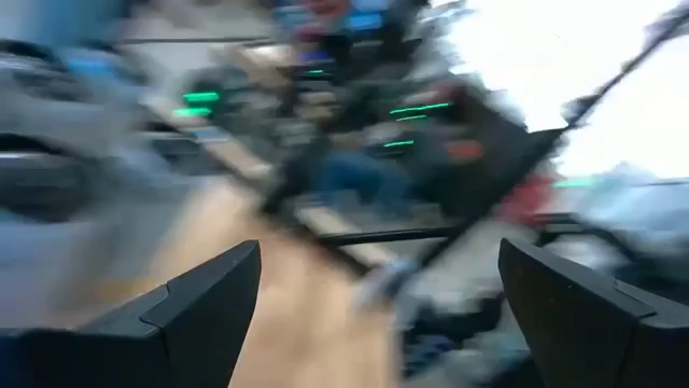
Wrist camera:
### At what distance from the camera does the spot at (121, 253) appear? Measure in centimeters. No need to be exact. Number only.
24

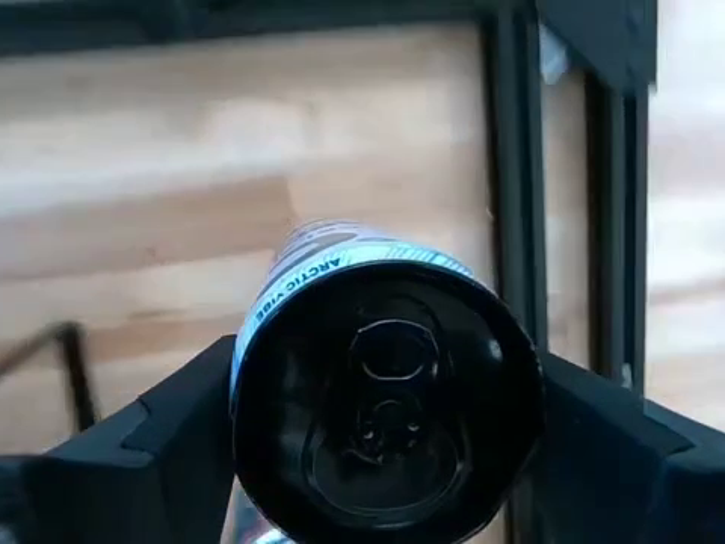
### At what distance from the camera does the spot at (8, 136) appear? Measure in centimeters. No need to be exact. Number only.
21

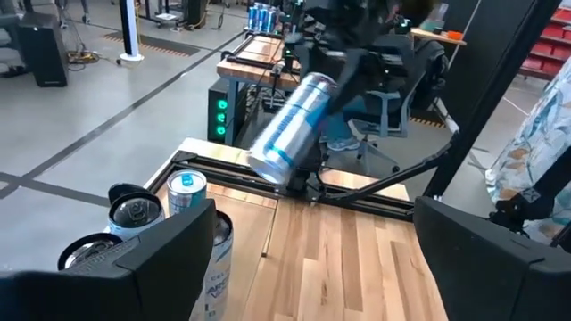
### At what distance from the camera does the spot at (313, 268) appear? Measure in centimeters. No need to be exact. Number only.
66

